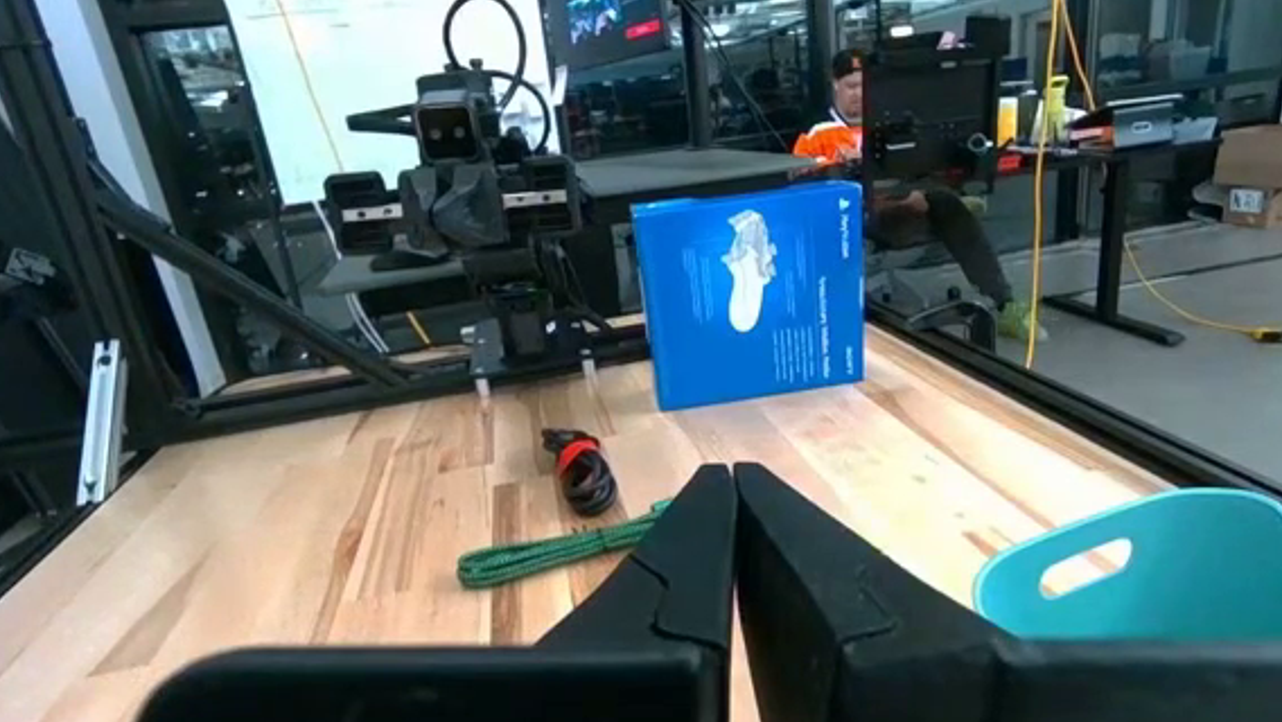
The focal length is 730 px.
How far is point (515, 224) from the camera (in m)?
0.57
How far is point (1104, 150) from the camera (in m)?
2.50
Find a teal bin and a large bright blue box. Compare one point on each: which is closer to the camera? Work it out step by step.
Teal bin: pixel (1213, 587), depth ≈ 24.5 cm
Large bright blue box: pixel (752, 267), depth ≈ 59.8 cm
Compare the depths: 24.5 < 59.8
Answer: teal bin
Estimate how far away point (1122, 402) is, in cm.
231.3
